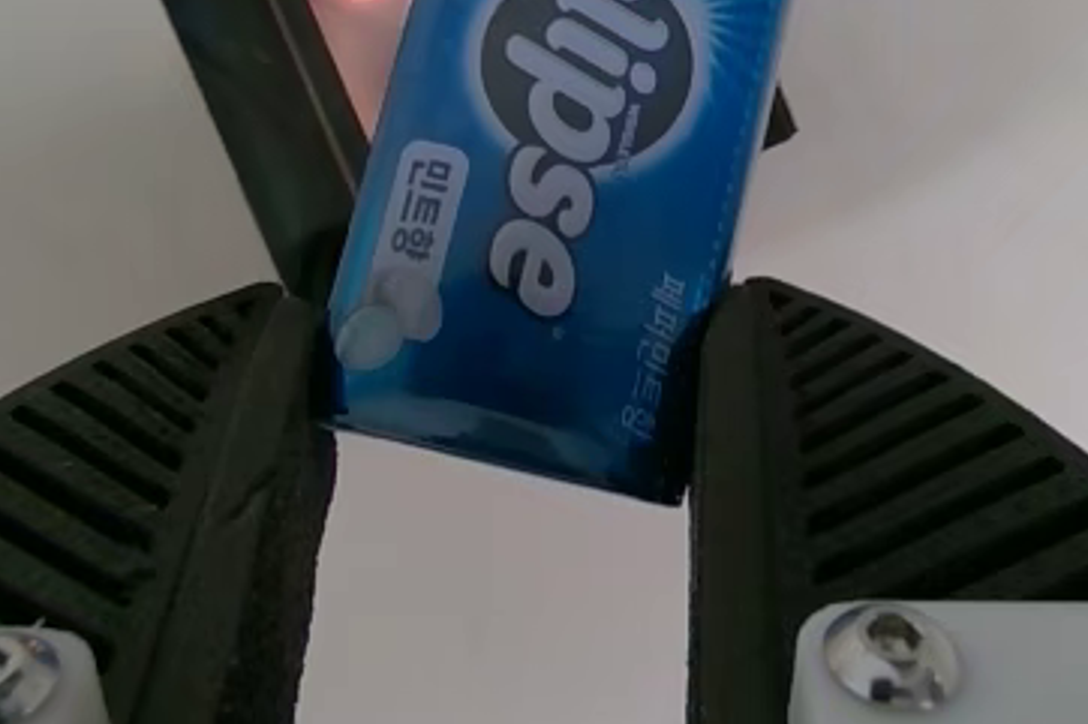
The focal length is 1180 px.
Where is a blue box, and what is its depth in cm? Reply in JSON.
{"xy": [533, 274], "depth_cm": 11.6}
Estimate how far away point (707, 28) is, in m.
0.12
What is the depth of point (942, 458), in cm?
9.4
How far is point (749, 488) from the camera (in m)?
0.09
